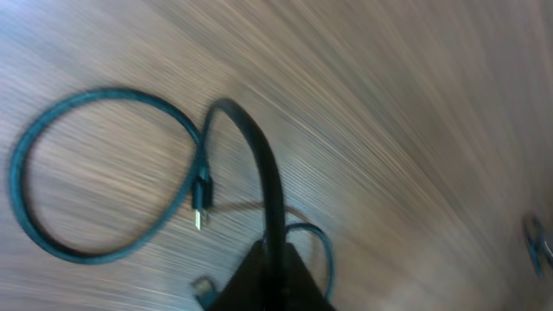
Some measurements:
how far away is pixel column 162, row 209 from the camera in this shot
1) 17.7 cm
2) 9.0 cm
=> 1)
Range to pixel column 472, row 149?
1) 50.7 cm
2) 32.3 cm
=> 2)
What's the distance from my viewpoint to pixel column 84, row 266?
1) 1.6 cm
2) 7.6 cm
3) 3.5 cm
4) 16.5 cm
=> 4)
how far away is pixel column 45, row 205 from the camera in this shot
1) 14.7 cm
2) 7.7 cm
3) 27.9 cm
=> 1)
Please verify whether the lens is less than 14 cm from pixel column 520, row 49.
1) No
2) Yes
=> 1)
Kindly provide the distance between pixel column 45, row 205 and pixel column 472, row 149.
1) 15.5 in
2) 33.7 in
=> 1)
